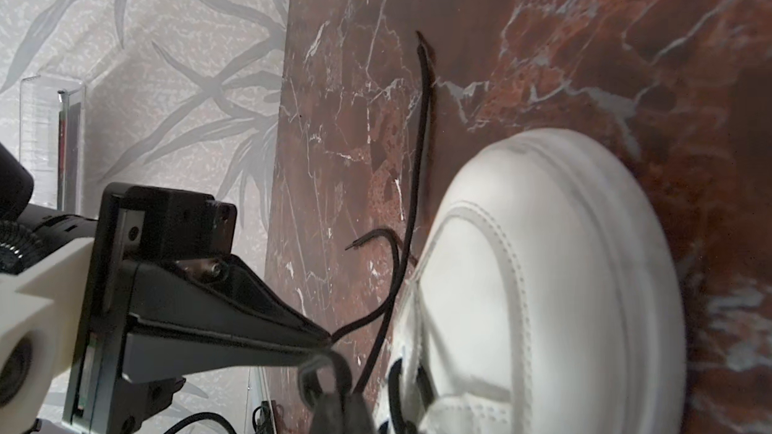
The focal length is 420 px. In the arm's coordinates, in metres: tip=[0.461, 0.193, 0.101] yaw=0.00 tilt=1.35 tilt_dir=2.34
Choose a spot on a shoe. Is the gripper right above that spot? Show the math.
Shoe: at (531, 404)
Spot straight below the gripper: (482, 400)
Offset right in the image ≈ 0.009 m
Offset up in the image ≈ 0.000 m
Image right, in the arm's axes = (cos(yaw), sin(yaw)) = (cos(0.00), sin(0.00)) = (1.000, 0.000)
Image up, in the arm's axes = (-sin(yaw), cos(yaw)) = (0.000, 1.000)
Move = offset right × image right + offset up × image up = 0.009 × (1.000, 0.000) + 0.000 × (0.000, 1.000) = (0.009, 0.000) m
Goal = tip + move = (0.461, 0.193) + (0.009, 0.000) = (0.470, 0.193) m
Distance to move = √(0.009² + 0.000²) = 0.009 m
Lined up (within 0.02 m)? 0.009 < 0.02, so yes
